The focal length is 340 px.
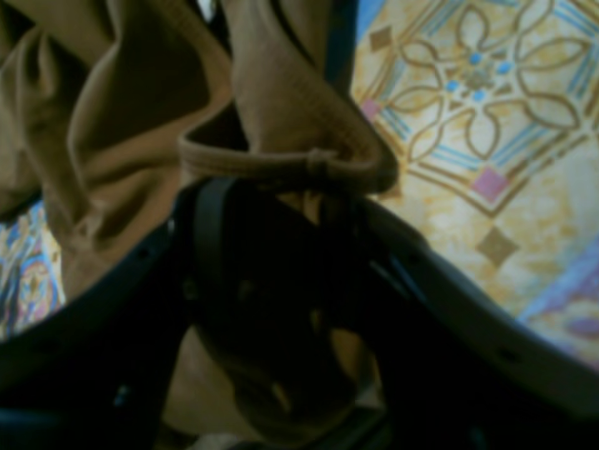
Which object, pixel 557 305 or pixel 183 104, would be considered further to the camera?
pixel 183 104

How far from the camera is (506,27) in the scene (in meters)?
0.105

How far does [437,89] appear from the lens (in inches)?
4.49

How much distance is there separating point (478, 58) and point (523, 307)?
7.4 cm

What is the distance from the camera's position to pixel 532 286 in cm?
9.4

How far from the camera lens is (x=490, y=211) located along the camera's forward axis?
0.332 ft

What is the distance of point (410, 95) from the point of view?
0.119 metres

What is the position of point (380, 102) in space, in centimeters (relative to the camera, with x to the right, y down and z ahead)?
(2.9, -4.3, 12.4)

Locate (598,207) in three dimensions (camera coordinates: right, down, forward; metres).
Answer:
(0.073, -0.004, 0.088)

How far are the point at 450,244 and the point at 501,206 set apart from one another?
17 mm

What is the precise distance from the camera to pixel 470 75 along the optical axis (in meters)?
0.109

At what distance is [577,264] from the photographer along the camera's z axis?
89 millimetres

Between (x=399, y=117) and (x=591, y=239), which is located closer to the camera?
(x=591, y=239)

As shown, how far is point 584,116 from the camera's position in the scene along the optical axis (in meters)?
0.092

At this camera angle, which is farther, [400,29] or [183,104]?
[183,104]

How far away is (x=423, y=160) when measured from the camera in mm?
114

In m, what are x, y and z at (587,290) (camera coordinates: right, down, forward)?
(0.070, 0.016, 0.088)

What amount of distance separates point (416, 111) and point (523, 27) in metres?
0.035

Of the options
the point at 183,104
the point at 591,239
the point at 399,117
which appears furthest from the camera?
the point at 183,104

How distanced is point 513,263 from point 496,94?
0.049 meters

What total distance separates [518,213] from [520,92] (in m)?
0.035

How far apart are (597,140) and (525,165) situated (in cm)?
1.5

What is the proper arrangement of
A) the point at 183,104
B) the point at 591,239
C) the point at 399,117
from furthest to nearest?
the point at 183,104 → the point at 399,117 → the point at 591,239
